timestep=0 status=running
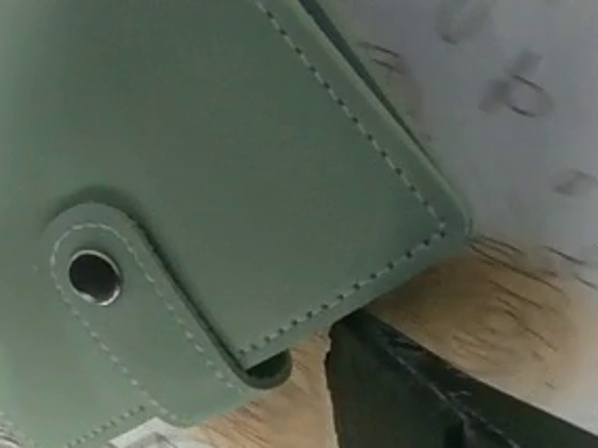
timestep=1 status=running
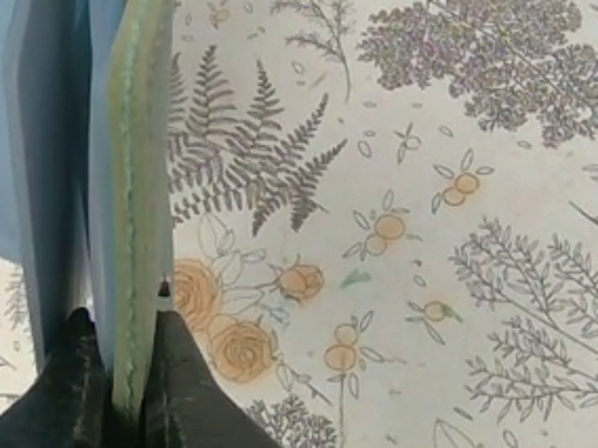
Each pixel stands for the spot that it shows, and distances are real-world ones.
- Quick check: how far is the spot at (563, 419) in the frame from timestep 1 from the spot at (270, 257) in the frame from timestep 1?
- They're about 13.4 cm apart.
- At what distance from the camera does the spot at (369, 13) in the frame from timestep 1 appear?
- Roughly 45.4 cm.
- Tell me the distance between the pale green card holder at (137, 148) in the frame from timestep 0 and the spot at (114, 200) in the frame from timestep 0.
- About 1.0 cm, straight-line.
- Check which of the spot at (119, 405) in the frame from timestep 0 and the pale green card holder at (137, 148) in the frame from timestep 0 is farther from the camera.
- The spot at (119, 405) in the frame from timestep 0 is the farther one.
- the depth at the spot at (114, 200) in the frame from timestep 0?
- I'd say 13.3 cm.
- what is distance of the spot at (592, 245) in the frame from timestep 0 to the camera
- It's about 13.5 cm away.
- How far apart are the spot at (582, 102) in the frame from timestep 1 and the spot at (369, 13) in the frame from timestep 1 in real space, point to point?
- It comes to 10.9 cm.
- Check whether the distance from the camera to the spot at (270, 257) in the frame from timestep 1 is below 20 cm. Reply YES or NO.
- NO
